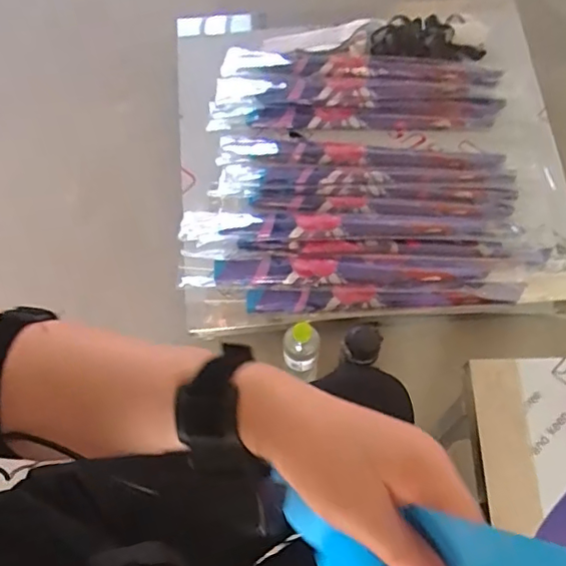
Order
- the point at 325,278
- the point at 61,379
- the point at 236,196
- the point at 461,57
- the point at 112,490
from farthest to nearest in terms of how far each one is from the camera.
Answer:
the point at 461,57 > the point at 236,196 > the point at 325,278 > the point at 112,490 > the point at 61,379

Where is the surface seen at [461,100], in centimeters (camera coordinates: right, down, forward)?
(37.8, -37.6, 126.9)

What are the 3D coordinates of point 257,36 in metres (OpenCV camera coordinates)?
(-0.056, -0.561, 1.435)

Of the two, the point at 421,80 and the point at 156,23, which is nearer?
the point at 421,80

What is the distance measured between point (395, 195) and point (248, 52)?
0.484 m

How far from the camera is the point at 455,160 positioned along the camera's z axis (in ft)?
3.935

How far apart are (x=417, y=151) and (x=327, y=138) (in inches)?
7.37

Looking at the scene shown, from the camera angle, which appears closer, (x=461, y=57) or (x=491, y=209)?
(x=491, y=209)

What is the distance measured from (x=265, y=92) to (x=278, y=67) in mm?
81

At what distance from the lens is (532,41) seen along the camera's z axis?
157.6cm

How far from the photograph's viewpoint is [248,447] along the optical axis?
0.292 metres

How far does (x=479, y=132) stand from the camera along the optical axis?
4.050ft

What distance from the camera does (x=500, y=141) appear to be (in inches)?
48.14

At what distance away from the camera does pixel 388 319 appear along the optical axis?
115.1 cm

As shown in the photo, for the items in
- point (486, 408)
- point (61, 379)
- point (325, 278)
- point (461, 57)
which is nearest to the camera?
point (61, 379)

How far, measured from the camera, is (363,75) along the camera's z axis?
127.5cm

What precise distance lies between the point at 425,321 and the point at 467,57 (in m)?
0.599

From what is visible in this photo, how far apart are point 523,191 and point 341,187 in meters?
0.367

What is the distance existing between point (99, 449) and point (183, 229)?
2.620 feet

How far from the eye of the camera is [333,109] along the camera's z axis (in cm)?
126.7

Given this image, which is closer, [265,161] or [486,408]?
[486,408]

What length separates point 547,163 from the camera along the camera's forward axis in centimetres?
118.6

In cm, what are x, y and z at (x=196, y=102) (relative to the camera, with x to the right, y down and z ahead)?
(-18.2, -37.3, 129.0)
